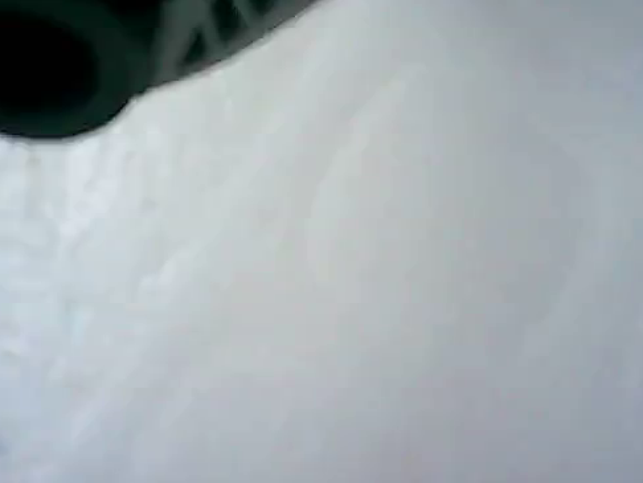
Prompt: How far is the point at [544, 183] from me, looking through this camera?
Response: 10.3 inches

Prompt: 4 inches: is the point at [216, 342] farther than that from the camera?
Response: yes

Prompt: Along the viewing direction, how far away is the point at [373, 44]?
Response: 9.8 inches

Prompt: What depth does the camera see the point at [431, 436] at?
Response: 10.8 inches

Prompt: Between the point at [400, 401] and the point at [216, 342], how far is it?
Response: 3.4 inches

Prompt: Guess how far the point at [46, 408] is from the lens.
Response: 10.1 inches

Prompt: Quick one: depth of the point at [252, 417]?
Response: 10.4 inches

Prompt: What's the depth to the point at [400, 401]?
Response: 10.6 inches

